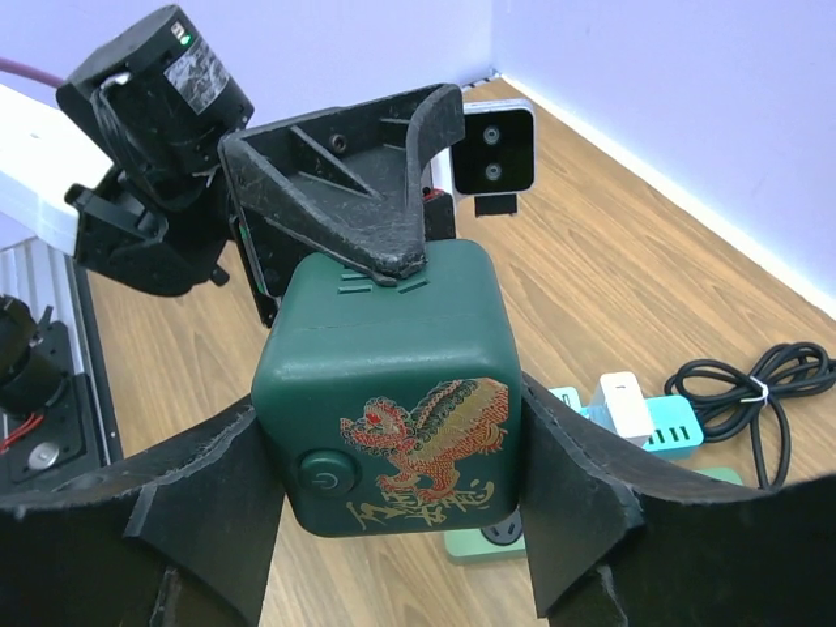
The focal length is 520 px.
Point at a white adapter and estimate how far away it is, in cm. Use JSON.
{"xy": [619, 410], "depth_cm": 40.5}
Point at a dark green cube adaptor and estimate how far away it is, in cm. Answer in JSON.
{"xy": [387, 385], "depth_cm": 10.4}
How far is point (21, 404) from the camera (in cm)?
52.1
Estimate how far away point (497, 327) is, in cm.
11.2
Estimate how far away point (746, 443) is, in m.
0.465
